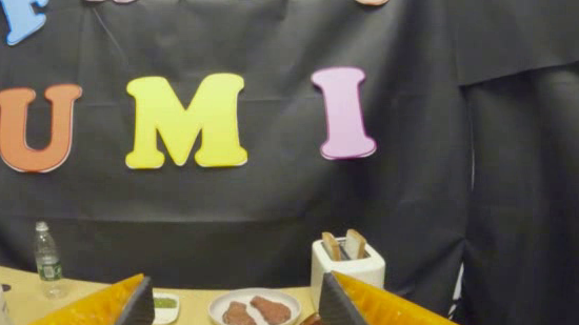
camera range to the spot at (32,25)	31.0 inches.
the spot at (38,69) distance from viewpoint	31.7 inches.
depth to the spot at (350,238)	28.2 inches.
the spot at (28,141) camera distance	31.3 inches.
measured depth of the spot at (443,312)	41.3 inches.
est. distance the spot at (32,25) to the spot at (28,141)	17.9 inches.
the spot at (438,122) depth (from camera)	40.8 inches.
